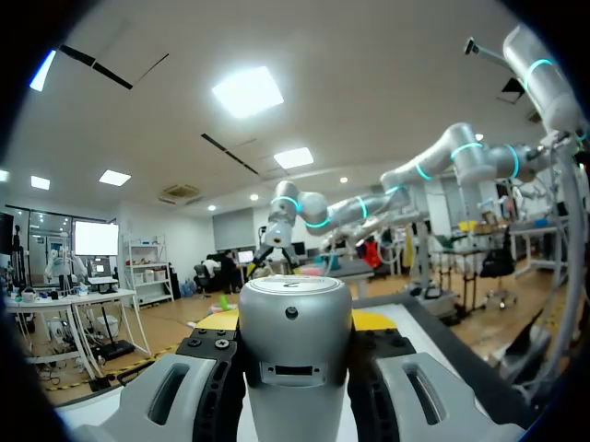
I'd like the distance from the camera to the point at (171, 184). Give it in meters.
=> 3.35
Please compute the straight-line distance between the point at (194, 158) and the point at (264, 147). Give it in meters.
=> 1.16
Quick one: depth of the point at (395, 272)? Give it in meters.
=> 4.47
Of the point at (264, 147) and the point at (147, 233), which lies nearer to the camera?
=> point at (264, 147)
